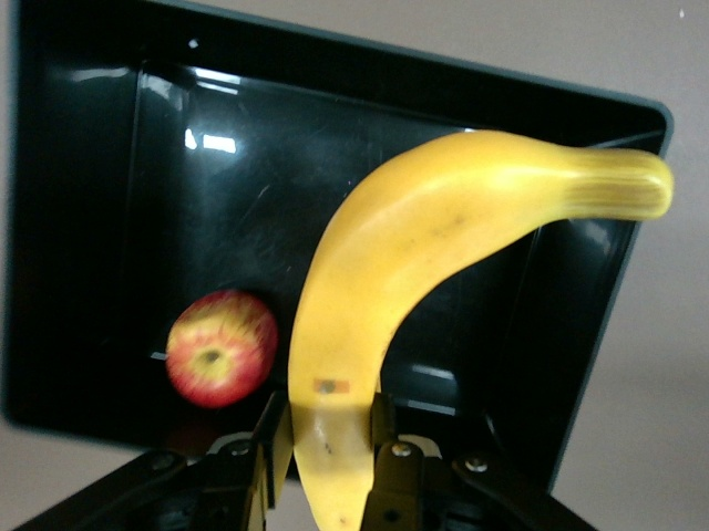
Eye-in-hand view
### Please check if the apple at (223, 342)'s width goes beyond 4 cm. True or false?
True.

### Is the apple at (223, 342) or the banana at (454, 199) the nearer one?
The banana.

